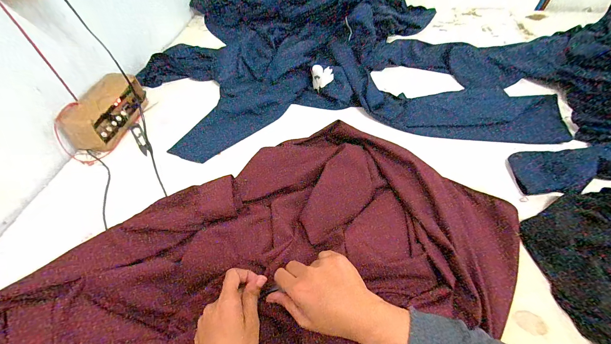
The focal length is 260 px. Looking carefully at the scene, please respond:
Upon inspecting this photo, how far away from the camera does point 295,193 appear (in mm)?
459

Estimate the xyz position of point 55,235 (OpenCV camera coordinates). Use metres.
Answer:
(-0.421, 0.107, 0.442)

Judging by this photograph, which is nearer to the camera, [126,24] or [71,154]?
[71,154]

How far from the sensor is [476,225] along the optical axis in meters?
0.408

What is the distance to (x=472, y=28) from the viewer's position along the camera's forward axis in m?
0.932

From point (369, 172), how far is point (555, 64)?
0.728 metres

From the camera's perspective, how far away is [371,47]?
0.773 metres

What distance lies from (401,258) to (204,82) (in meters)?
0.677

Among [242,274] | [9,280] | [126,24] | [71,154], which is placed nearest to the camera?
[242,274]

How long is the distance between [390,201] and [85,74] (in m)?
0.694

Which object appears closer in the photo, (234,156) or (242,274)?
(242,274)

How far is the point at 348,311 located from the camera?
0.981ft

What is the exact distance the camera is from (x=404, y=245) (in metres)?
0.395

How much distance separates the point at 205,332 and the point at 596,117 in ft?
3.087

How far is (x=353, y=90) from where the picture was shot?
634 mm

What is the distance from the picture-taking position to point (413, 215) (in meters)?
0.413

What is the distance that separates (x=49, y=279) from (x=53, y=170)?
291mm

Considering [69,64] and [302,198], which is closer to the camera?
[302,198]

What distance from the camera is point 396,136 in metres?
0.639

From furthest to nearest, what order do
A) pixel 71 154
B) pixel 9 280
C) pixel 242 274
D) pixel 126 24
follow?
pixel 126 24, pixel 71 154, pixel 9 280, pixel 242 274

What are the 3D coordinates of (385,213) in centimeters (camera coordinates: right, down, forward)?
(13.0, 6.8, 42.6)

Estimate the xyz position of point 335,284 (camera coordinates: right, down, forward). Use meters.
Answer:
(0.035, 0.133, 0.311)

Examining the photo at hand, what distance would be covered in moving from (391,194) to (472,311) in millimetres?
187
